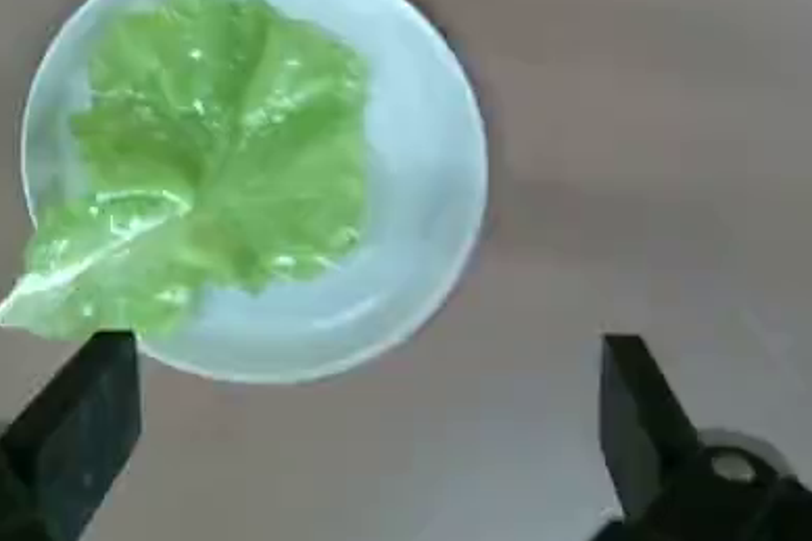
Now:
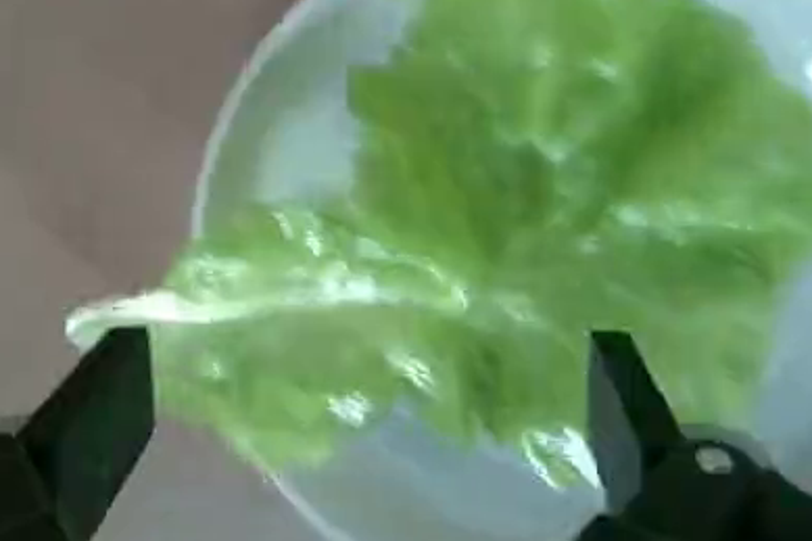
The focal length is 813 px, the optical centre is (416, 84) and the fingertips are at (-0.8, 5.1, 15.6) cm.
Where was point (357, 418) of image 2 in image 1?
[181, 300]
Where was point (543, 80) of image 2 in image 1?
[163, 74]
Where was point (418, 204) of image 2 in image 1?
[123, 166]
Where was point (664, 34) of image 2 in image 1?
[215, 22]
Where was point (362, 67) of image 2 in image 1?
[73, 114]
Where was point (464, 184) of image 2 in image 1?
[154, 144]
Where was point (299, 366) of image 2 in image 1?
[130, 285]
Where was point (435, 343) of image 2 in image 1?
[201, 238]
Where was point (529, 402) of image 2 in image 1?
[269, 246]
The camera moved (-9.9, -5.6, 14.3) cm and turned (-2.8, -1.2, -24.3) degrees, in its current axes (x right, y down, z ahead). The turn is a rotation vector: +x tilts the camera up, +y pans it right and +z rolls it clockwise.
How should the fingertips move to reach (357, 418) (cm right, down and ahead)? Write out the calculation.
Match in image 1: (181, 300)
Lens distortion: small
With the camera's turn undone = (181, 300) rotated by (2.8, 1.2, 24.3) degrees = (142, 148)
Disparity in y = 148 - 418 = -270 px
Pixels from centre = 148 - 84 = 64 px
Depth = (focal length * move down - pixels from centre * move ahead) / disparity = (813 * (-5.6) - 64 * 14.3) / (-270) = (-4552.8 - 915.2) / (-270) = -5468 / (-270) = 20.3 cm
Right of the camera = (x - centre x) * depth / focal length = (357 - 416) * 20.3 / 813 = -1.5 cm
Down from the camera = (y - centre y) * depth / focal length = (418 - 84) * 20.3 / 813 = 8.3 cm
From the fingertips = (right, down, depth) - fingertips = (-1.5, 8.3, 20.3) - (-0.8, 5.1, 15.6) = (-0.7, 3.2, 4.7) cm
Would the fingertips close on that exact spot? no
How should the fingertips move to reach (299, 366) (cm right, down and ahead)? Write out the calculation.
Match in image 1: (130, 285)
Lens distortion: small
With the camera's turn undone = (130, 285) rotated by (2.8, 1.2, 24.3) degrees = (102, 114)
Disparity in y = 114 - 366 = -252 px
Pixels from centre = 114 - 84 = 30 px
Depth = (focal length * move down - pixels from centre * move ahead) / disparity = (813 * (-5.6) - 30 * 14.3) / (-252) = (-4552.8 - 429) / (-252) = -4981.8 / (-252) = 19.8 cm
Right of the camera = (x - centre x) * depth / focal length = (299 - 416) * 19.8 / 813 = -2.8 cm
Down from the camera = (y - centre y) * depth / focal length = (366 - 84) * 19.8 / 813 = 6.9 cm
From the fingertips = (right, down, depth) - fingertips = (-2.8, 6.9, 19.8) - (-0.8, 5.1, 15.6) = (-2.0, 1.8, 4.2) cm
Would the fingertips close on that exact spot? no
